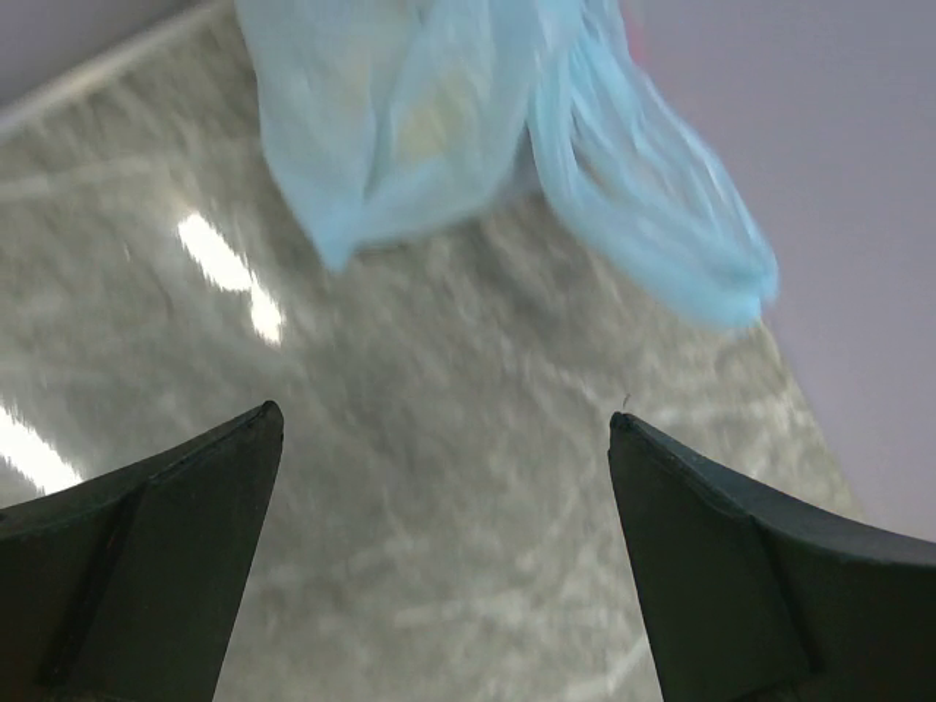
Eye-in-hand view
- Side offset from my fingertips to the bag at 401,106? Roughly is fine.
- 2 cm to the left to line up with the bag at 401,106.
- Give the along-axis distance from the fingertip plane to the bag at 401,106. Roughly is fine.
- 11 cm more.
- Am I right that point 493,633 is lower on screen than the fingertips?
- Yes.
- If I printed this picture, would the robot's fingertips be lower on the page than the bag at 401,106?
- Yes.
